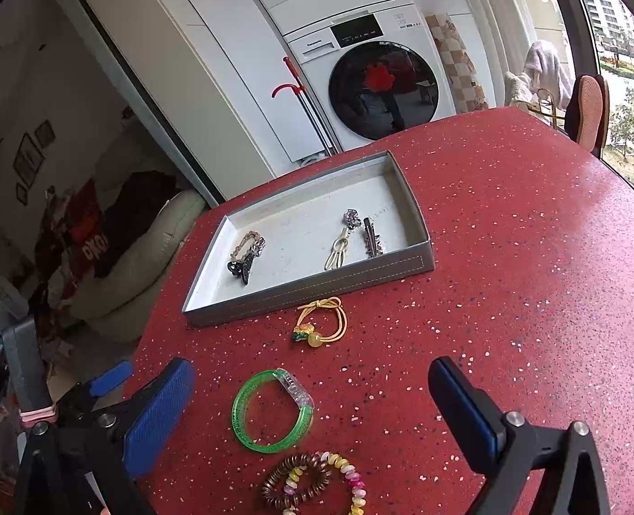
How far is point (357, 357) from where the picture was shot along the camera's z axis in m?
0.217

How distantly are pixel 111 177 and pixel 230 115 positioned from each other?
3.428 ft

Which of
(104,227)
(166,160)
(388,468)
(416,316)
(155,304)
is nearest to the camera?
(388,468)

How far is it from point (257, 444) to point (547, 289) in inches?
10.91

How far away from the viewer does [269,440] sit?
0.625 feet

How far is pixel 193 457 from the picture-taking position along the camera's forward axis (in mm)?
200

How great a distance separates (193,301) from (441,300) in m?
0.290

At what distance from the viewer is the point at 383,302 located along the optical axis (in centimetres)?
24.4

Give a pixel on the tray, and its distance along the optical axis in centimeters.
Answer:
(309, 284), 26.1 centimeters

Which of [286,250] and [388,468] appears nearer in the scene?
[388,468]

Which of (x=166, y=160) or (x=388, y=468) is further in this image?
(x=166, y=160)

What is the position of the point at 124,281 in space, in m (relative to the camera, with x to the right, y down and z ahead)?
(-0.855, 0.090, 1.021)

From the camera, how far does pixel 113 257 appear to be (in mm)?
1091

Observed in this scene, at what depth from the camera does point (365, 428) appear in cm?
17.1

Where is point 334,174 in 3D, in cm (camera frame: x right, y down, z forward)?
(2.6, -12.5, 40.7)

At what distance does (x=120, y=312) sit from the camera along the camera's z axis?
1118 mm

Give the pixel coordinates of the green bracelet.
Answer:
(272, 413)

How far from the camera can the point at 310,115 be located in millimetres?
1001

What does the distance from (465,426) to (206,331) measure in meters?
0.319
